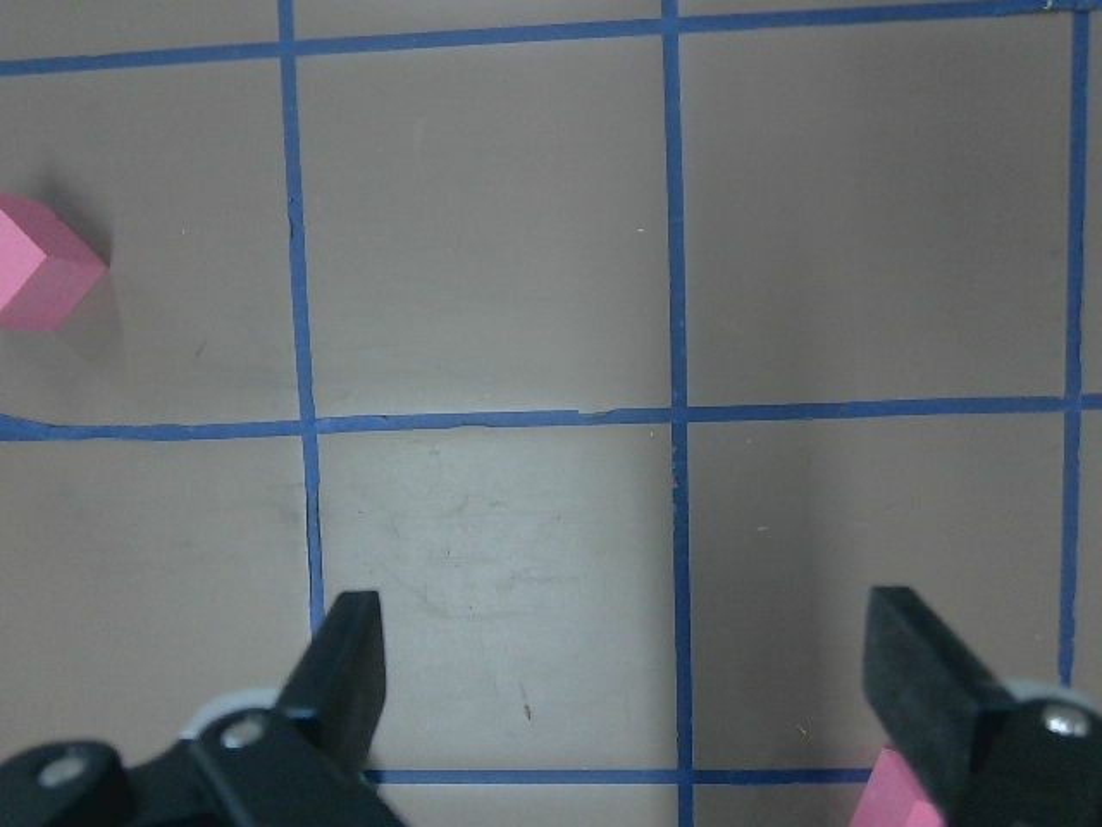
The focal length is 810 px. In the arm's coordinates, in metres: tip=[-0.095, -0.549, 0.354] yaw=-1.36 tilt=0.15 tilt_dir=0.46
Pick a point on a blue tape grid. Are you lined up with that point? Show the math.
Blue tape grid: pixel (672, 416)
Where the gripper would land: (618, 440)
Offset right in the picture: about 0.034 m
Offset up in the picture: about 0.015 m
Picture right, in the arm's axes = (cos(yaw), sin(yaw)) = (cos(-1.36), sin(-1.36)) = (0.209, -0.978)
Picture up, in the arm's axes = (-sin(yaw), cos(yaw)) = (0.978, 0.209)
Move = offset right * picture right + offset up * picture up = 0.034 * (0.209, -0.978) + 0.015 * (0.978, 0.209) = (0.022, -0.030) m
New position = tip + move = (-0.095, -0.549) + (0.022, -0.030) = (-0.073, -0.579) m
Length of the move = sqrt(0.022^2 + (-0.030)^2) = 0.037 m
Lined up (within 0.02 m)? 0.037 >= 0.02, so no
